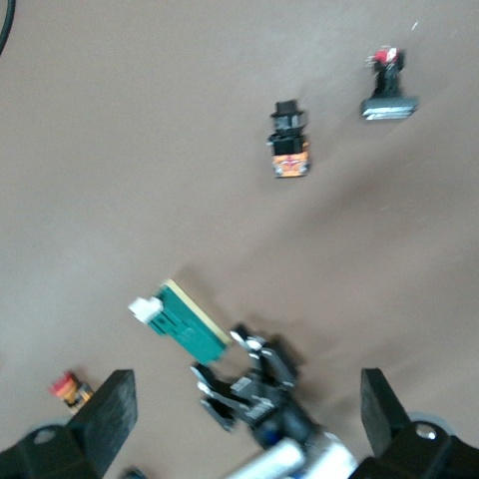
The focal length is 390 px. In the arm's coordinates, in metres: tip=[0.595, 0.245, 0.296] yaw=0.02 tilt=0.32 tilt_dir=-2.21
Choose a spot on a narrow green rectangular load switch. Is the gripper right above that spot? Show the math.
Narrow green rectangular load switch: at (170, 311)
Spot straight below the gripper: (315, 198)
Offset right in the picture ≈ -0.172 m
Offset up in the picture ≈ -0.140 m
Picture right, in the arm's axes = (cos(yaw), sin(yaw)) = (cos(0.02), sin(0.02)) = (1.000, 0.020)
Picture up, in the arm's axes = (-sin(yaw), cos(yaw)) = (-0.020, 1.000)
Move = offset right × picture right + offset up × picture up = -0.172 × (1.000, 0.020) + (-0.140) × (-0.020, 1.000) = (-0.169, -0.143) m
Goal = tip + move = (0.595, 0.245) + (-0.169, -0.143) = (0.426, 0.102) m
Distance to move = √((-0.169)² + (-0.143)²) = 0.221 m
Lined up (within 0.02 m)? 0.221 ≥ 0.02, so no
